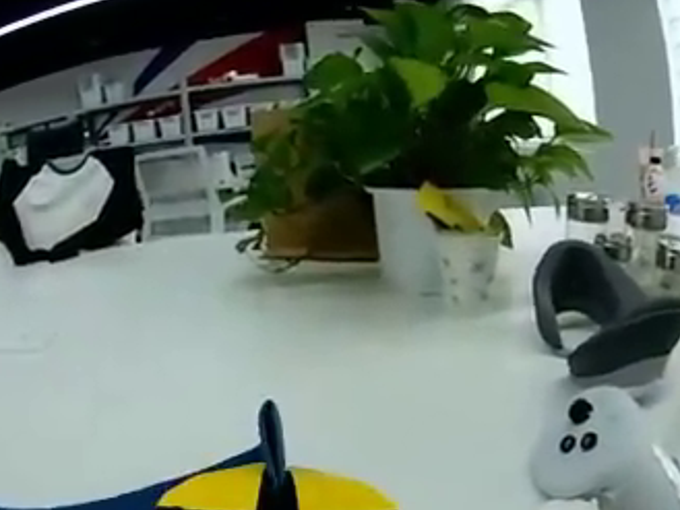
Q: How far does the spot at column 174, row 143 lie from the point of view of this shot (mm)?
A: It's roughly 4727mm from the lens.
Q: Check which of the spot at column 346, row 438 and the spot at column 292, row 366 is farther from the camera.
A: My answer is the spot at column 292, row 366.
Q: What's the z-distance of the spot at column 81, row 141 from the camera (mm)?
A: Roughly 3325mm.
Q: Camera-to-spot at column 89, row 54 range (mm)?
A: Maybe 4508mm.
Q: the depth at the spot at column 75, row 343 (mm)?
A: That's 413mm.
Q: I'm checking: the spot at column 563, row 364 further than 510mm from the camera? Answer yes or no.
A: no
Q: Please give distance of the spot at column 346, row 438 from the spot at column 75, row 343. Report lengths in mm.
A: 334mm
